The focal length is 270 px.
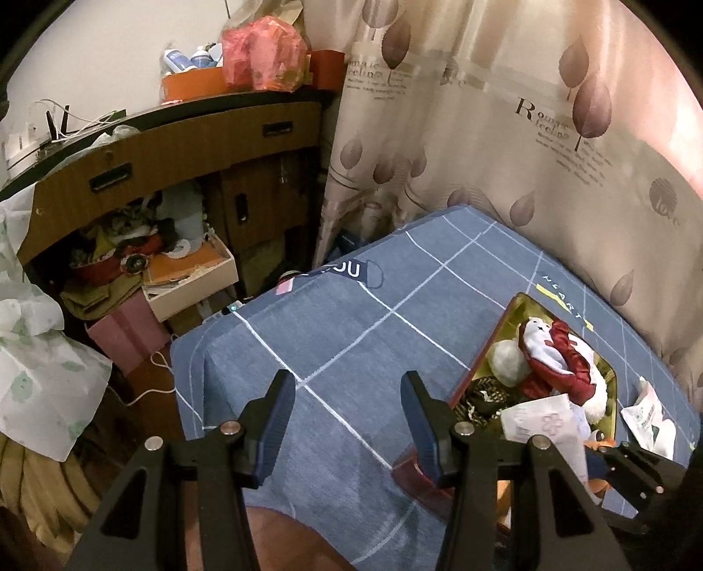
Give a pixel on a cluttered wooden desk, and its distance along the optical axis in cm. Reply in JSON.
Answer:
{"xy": [175, 145], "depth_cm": 39.3}

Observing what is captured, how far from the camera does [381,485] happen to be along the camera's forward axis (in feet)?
0.503

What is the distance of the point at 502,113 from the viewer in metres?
0.372

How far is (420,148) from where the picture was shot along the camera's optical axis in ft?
1.663

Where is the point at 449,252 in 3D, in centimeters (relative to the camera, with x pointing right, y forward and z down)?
(15.2, 37.4, -7.4)

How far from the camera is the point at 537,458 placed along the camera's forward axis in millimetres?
54

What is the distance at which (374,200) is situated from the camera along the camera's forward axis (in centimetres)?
71.2

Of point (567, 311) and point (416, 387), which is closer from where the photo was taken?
point (416, 387)

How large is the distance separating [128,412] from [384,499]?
873mm

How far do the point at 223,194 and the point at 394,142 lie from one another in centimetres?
45.4

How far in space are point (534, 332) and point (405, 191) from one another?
1.639 ft

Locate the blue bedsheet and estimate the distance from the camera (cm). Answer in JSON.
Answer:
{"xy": [351, 316], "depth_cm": 26.2}

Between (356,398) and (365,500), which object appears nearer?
(365,500)

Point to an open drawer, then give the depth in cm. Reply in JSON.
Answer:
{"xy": [193, 272], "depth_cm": 65.7}

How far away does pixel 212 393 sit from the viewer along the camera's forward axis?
20.1cm

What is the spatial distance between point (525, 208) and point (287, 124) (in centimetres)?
59.6

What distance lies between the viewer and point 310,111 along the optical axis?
1.921 feet

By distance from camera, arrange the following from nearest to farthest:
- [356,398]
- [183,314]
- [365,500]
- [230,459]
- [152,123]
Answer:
1. [230,459]
2. [365,500]
3. [356,398]
4. [152,123]
5. [183,314]

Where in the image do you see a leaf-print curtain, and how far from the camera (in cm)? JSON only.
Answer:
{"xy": [505, 132], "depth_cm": 39.2}

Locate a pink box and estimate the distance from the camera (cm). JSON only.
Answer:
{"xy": [128, 329], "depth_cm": 61.0}

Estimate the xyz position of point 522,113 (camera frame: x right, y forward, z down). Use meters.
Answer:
(0.347, 0.346, -0.374)

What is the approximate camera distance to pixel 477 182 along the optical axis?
0.501 m
